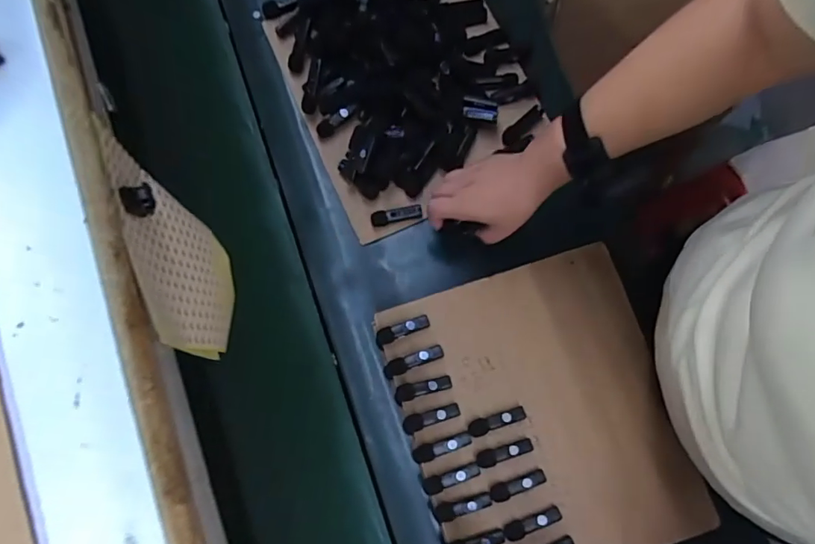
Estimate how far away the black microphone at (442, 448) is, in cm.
56.4
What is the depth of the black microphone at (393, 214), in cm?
62.7
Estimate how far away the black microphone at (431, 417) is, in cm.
57.0
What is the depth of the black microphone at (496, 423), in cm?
56.6
